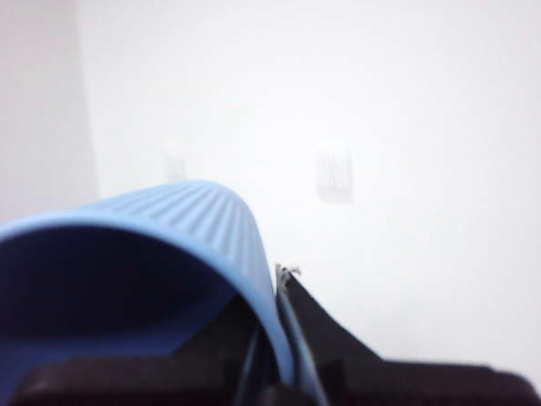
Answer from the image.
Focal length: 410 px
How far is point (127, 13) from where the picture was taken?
1168 mm
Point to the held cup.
(151, 248)
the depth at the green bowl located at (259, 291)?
Green bowl not visible
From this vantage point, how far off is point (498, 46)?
666 mm
